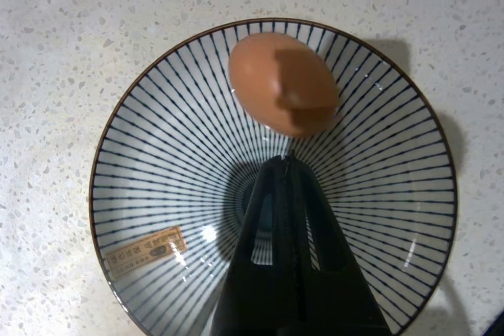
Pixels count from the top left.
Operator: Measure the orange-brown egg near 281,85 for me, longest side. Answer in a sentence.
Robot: End to end, the orange-brown egg near 281,85 spans about 5.8 cm.
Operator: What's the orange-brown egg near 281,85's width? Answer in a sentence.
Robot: A gripper closing on the orange-brown egg near 281,85 needs an opening of about 4.1 cm.
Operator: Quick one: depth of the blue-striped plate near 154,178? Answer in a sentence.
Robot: Judging by eye, the blue-striped plate near 154,178 is 18.1 cm from the camera.
